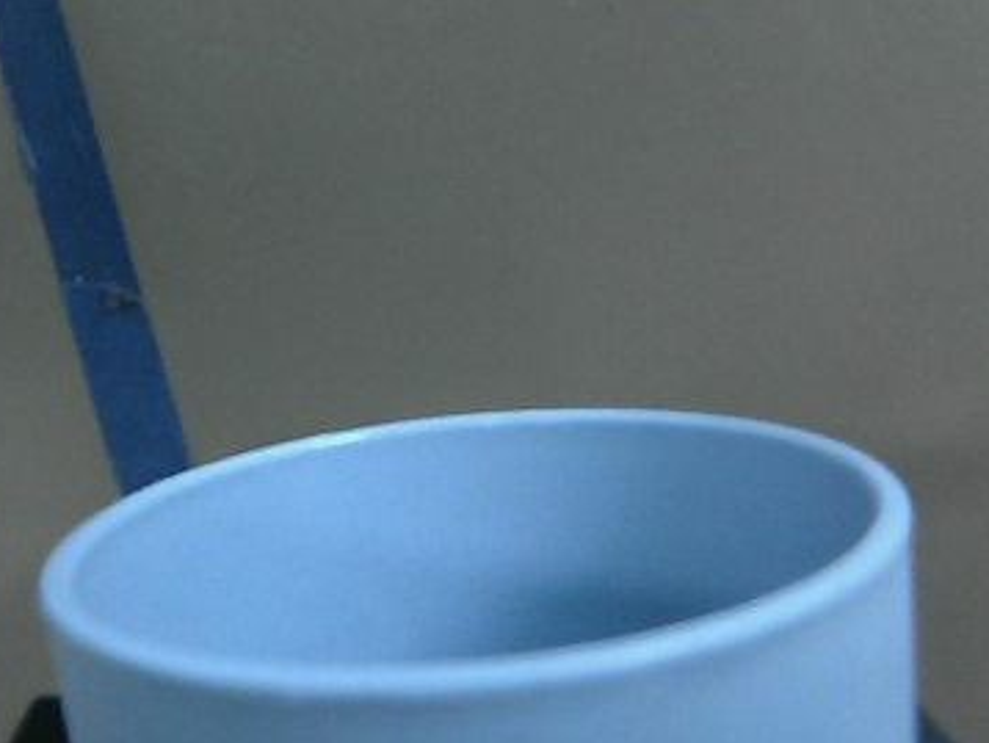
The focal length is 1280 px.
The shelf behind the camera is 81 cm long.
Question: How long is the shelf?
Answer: The shelf is 81 cm long.

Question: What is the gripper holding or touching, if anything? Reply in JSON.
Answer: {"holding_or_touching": "unclear; a light blue round container is right in front of the camera, but no contact is clearly visible"}

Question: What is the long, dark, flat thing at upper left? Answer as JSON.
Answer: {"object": "a blue strip that looks like tape"}

Question: Is the pale blue-white cup at x=498, y=705 less than 10 centimeters from where the fingers end? (yes/no)
Answer: yes

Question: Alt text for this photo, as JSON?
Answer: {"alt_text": "Close-up of the rim of a light blue cup-like container, with a dark blue strip on a grey surface behind it"}

